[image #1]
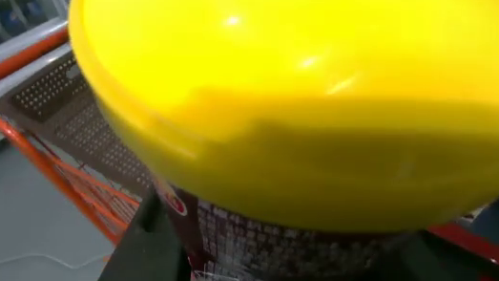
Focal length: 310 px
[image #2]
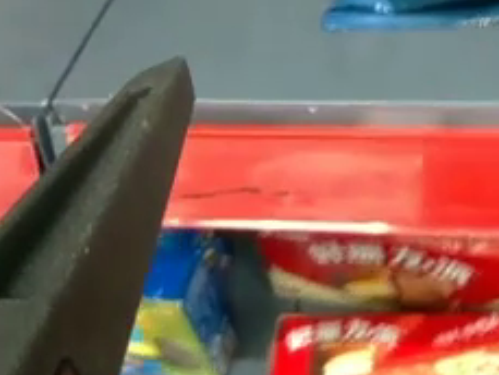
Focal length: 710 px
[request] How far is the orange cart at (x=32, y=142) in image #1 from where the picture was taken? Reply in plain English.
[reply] The orange cart at (x=32, y=142) in image #1 sits about 19.2 inches away.
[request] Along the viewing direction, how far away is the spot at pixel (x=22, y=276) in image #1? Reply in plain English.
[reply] Around 42.4 inches.
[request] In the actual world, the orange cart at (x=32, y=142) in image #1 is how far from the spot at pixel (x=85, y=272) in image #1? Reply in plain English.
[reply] Roughly 31.4 inches in a straight line.
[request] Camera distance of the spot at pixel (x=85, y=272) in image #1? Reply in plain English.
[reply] It's roughly 42.6 inches from the lens.
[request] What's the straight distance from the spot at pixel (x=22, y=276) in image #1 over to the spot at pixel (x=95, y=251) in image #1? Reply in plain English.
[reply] They're about 10.6 inches apart.
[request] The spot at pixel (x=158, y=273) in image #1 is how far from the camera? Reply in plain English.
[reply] 2.9 inches from the camera.
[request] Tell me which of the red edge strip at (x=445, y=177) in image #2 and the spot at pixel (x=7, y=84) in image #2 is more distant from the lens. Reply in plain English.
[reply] That's the spot at pixel (x=7, y=84) in image #2.
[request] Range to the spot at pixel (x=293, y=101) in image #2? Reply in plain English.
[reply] Approximately 10.2 inches.
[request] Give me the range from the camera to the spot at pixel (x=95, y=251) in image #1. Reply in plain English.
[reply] It's 44.4 inches away.
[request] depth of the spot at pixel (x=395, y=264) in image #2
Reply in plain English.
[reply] The depth is 24.0 inches.
